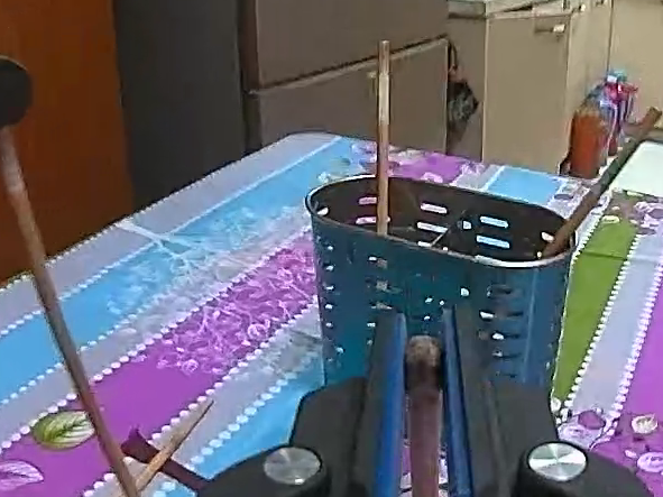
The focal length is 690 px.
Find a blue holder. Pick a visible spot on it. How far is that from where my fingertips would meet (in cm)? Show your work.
Where the fingertips would meet: at (430, 357), depth ≈ 12.9 cm
Blue holder: at (439, 284), depth ≈ 34.4 cm
Ahead = object depth - fingertip depth = 34.4 - 12.9 = 21.5 cm
Right of the fingertips ≈ 0.6 cm
Down from the fingertips ≈ 2.2 cm
Straight-line distance = √(ahead² + right² + down²) = √(21.5² + 0.6² + 2.2²) = 21.6 cm
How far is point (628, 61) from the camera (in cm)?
314.1
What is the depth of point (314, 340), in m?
0.494
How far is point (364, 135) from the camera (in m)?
1.285
